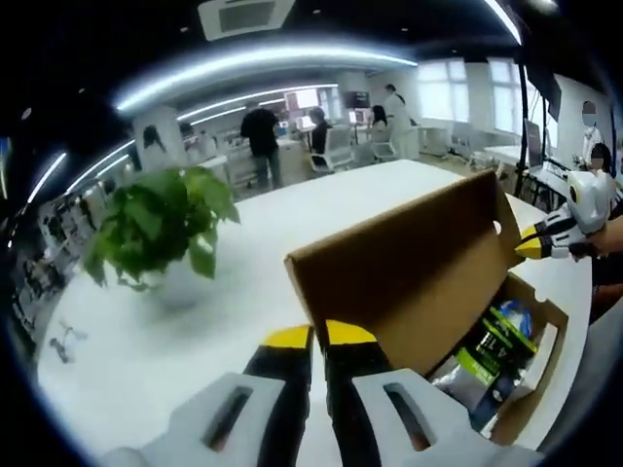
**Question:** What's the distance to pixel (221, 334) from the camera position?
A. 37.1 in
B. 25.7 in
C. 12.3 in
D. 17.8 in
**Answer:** C

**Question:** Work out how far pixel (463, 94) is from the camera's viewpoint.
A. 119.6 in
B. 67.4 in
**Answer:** A

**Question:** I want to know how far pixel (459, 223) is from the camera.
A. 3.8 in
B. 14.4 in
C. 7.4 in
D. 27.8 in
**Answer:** C

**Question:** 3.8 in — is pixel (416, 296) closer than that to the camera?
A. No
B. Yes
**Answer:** A

